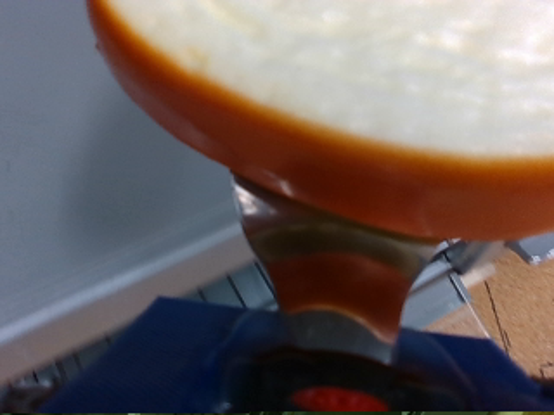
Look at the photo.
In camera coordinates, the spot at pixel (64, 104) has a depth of 21.3 cm.
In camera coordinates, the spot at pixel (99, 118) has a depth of 21.1 cm.
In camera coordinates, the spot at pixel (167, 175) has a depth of 20.2 cm.
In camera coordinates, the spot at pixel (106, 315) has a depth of 18.8 cm.
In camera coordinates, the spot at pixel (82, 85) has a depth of 21.8 cm.
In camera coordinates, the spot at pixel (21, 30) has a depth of 22.9 cm.
